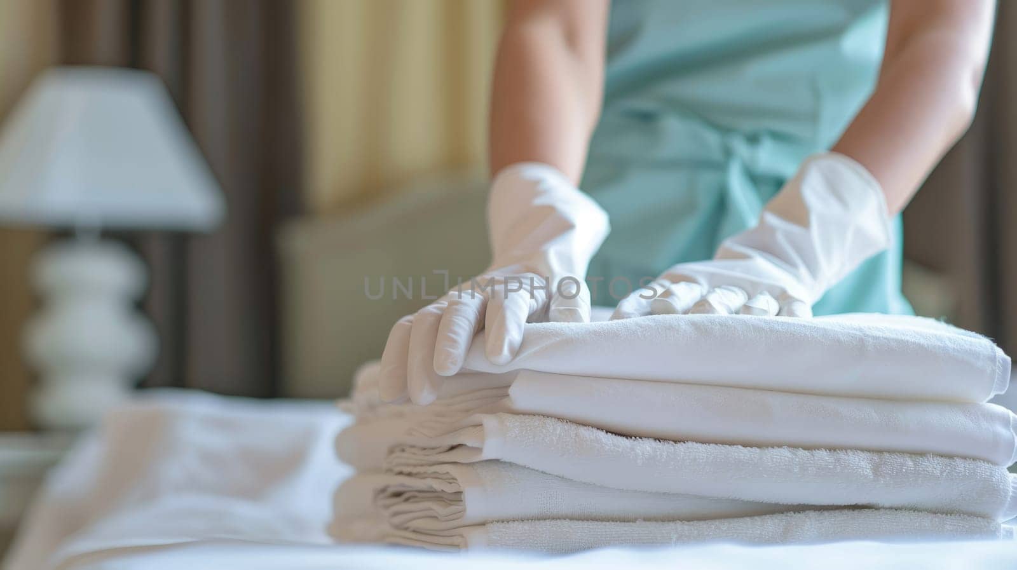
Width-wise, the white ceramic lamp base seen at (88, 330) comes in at 19.9 cm.
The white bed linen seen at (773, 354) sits 73.3 cm from the camera.
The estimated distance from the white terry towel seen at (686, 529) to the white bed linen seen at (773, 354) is 10.6 cm.
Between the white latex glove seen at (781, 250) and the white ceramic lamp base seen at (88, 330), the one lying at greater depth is the white ceramic lamp base.
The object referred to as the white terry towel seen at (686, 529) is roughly 36.6 cm long.
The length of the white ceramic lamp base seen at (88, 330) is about 29.0 cm.
